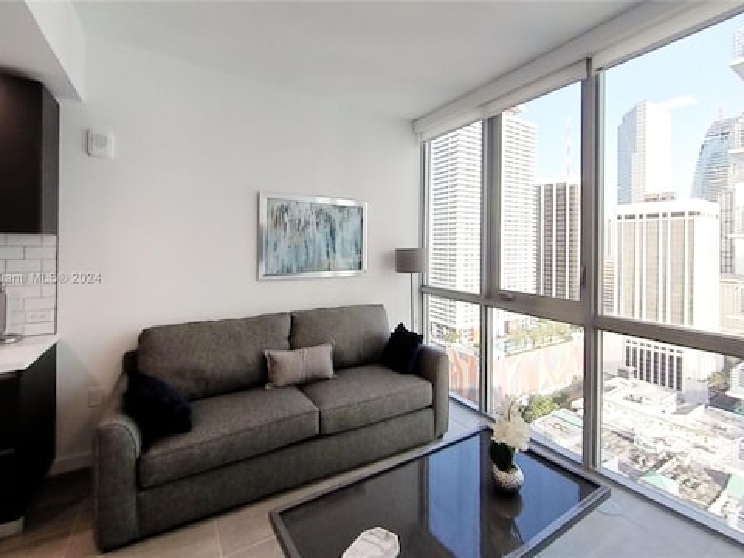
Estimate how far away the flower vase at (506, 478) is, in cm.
166.5
